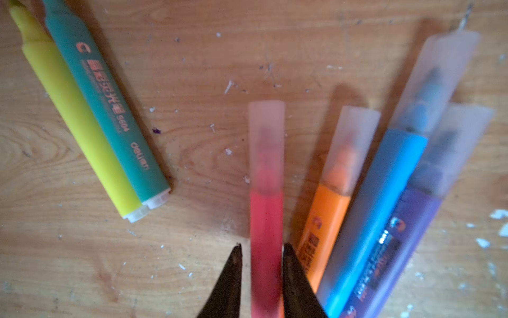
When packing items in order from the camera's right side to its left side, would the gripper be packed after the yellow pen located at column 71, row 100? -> No
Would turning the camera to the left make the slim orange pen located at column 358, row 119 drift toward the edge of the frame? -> Yes
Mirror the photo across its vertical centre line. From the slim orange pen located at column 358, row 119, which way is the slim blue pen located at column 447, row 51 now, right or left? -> Left
